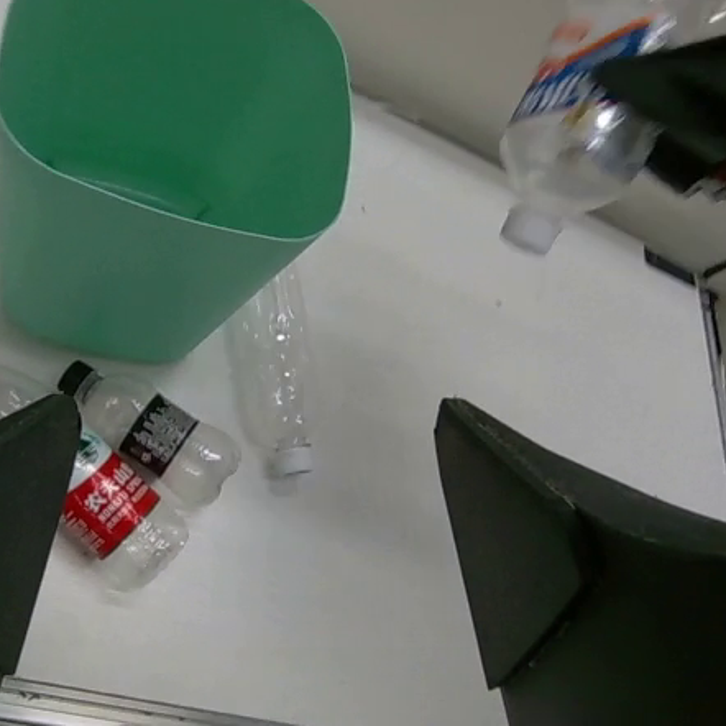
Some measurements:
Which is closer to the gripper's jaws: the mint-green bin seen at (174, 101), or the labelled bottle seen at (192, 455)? the labelled bottle
